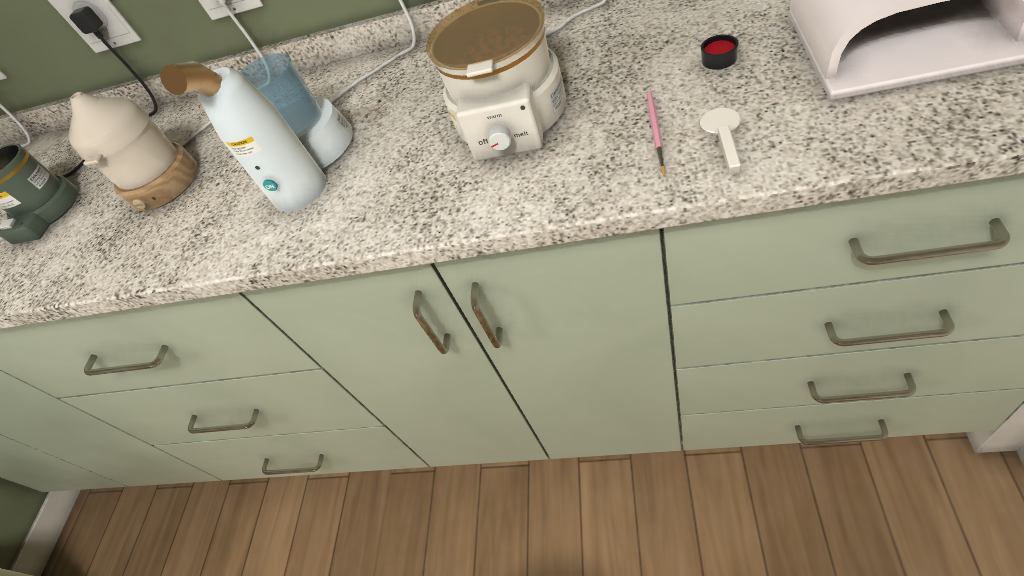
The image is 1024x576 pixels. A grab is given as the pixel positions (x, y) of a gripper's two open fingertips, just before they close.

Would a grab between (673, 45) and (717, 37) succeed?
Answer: No

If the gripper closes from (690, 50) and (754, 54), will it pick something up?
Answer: Yes

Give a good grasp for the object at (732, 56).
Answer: [[693, 59], [746, 53]]

